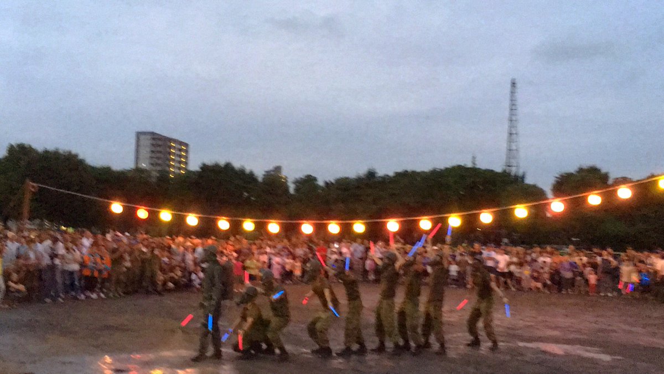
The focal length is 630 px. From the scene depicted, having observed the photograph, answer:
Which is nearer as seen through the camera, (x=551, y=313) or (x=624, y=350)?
(x=624, y=350)

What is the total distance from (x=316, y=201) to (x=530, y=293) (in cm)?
2140

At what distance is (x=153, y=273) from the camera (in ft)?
64.0

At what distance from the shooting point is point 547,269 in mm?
23547

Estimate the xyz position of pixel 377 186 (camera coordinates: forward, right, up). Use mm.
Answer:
(45562, 3295, 40)

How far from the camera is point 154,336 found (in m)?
11.8

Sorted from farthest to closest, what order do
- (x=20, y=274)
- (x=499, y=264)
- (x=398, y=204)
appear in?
(x=398, y=204), (x=499, y=264), (x=20, y=274)

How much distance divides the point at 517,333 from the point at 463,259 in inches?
460

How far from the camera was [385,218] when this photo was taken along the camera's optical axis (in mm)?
36844

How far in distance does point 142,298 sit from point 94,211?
91.6ft

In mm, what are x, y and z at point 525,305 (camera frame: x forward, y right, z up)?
(18859, 5795, -3538)

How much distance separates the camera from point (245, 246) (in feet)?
77.9

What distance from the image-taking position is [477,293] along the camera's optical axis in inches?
443

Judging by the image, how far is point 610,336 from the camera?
1341cm

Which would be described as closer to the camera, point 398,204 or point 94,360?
point 94,360

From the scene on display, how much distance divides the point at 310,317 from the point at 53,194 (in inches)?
1223

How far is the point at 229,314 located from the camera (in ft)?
48.5

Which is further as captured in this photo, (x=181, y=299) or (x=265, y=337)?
(x=181, y=299)

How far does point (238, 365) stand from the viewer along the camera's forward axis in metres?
9.41

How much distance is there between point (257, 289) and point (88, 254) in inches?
367

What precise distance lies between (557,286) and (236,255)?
12.0 m

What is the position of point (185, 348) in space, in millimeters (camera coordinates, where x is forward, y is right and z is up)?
(10586, -2455, -2710)

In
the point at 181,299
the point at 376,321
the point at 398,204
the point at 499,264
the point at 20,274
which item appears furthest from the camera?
the point at 398,204
